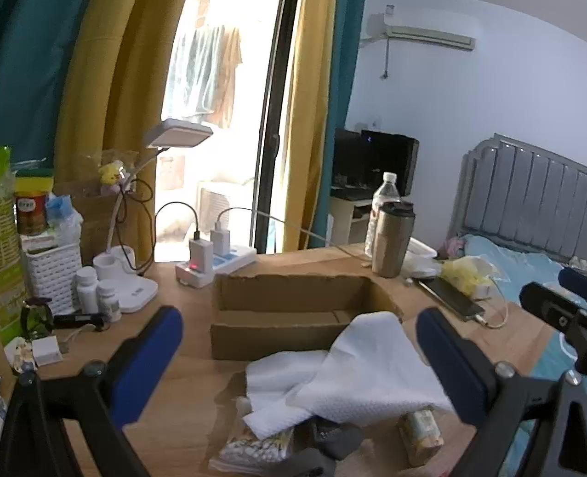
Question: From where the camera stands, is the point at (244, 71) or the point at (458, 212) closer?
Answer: point at (244, 71)

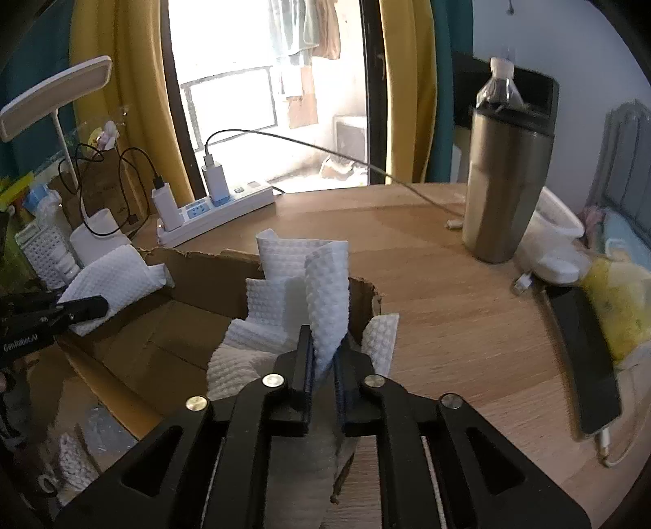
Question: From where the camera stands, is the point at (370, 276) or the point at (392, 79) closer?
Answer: point at (370, 276)

